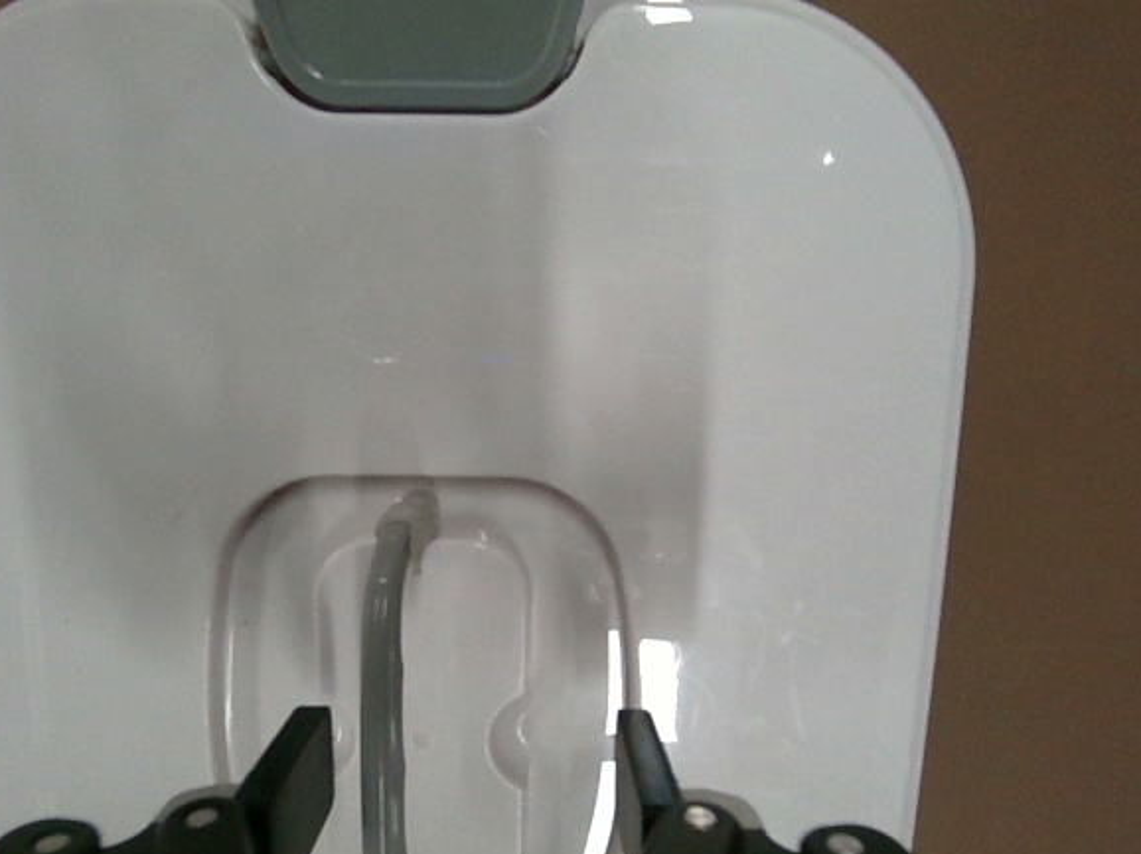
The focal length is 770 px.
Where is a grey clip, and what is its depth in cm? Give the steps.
Position in the image: (421, 50)
Endpoints: (259, 57), (577, 57)
Apparent span = 577 − 259 = 318 px
True span ≈ 6.2 cm
Depth = focal length × true span / apparent span = 770 × 6.2 / 318 = 15.0 cm
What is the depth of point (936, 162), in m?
0.151
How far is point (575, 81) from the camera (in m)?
0.146
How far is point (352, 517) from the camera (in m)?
0.169
